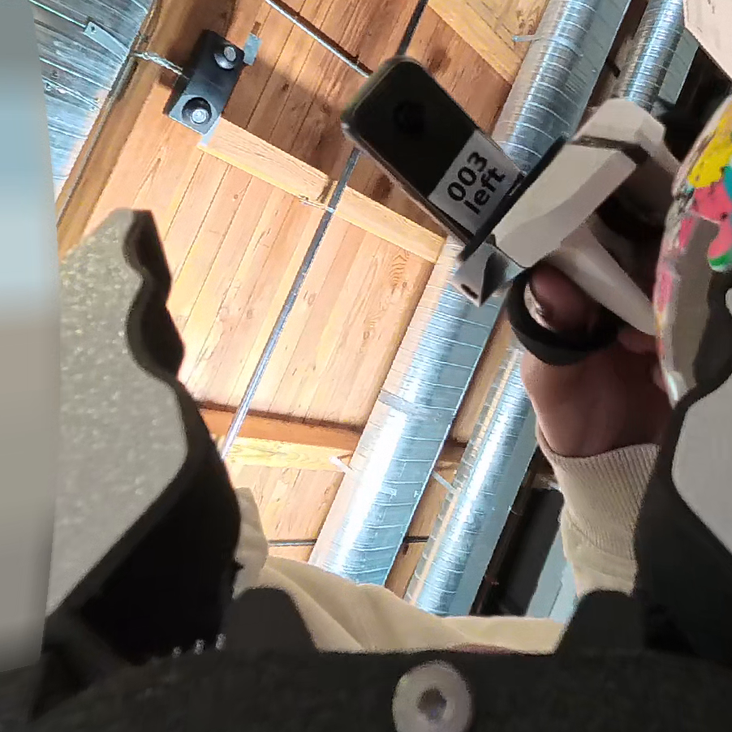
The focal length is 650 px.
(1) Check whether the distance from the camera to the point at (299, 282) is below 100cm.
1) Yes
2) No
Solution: 2
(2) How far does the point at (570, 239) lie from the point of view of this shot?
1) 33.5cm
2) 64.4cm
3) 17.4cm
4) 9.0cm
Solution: 3
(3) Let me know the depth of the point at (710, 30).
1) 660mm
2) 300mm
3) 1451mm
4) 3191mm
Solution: 1
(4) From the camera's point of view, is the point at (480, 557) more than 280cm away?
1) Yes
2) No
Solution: 1
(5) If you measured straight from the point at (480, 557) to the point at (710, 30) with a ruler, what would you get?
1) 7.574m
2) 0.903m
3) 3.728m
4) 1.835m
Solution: 3
